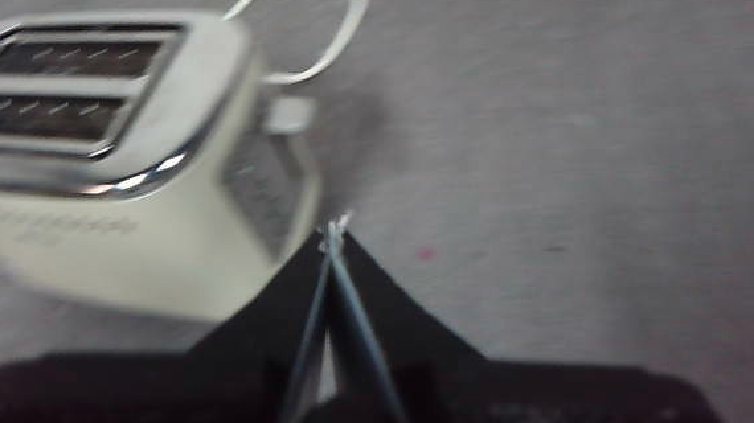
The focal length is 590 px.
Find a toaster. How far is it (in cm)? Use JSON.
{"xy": [114, 153], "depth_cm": 32.5}
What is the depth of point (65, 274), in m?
0.422
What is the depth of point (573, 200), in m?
0.445
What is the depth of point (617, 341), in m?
0.373
